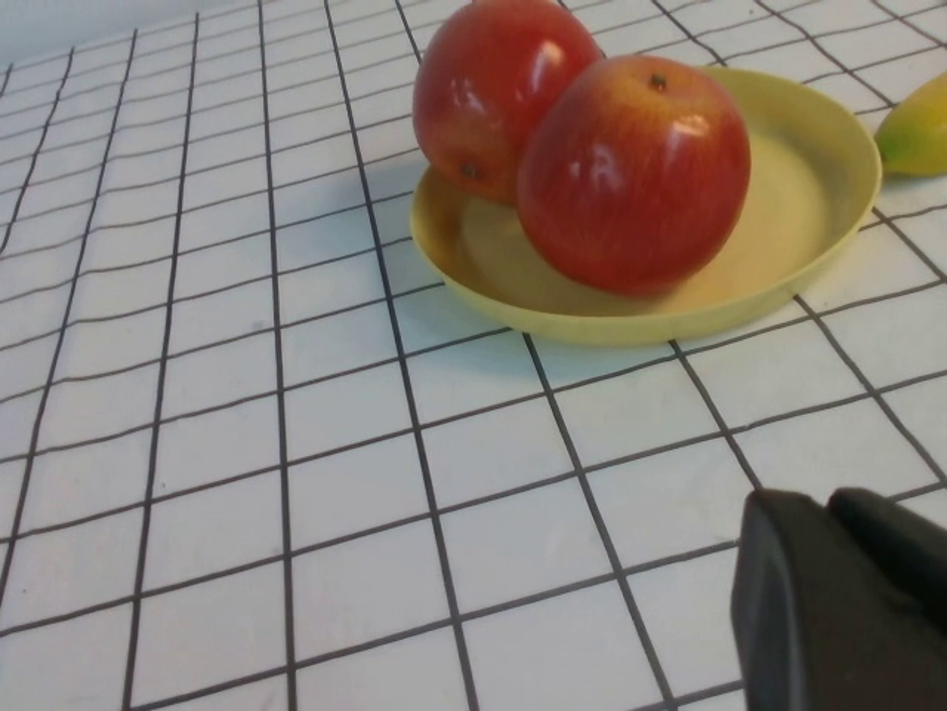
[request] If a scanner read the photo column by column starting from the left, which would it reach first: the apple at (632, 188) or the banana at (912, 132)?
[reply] the apple
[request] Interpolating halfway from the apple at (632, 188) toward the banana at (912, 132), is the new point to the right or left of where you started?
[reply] right
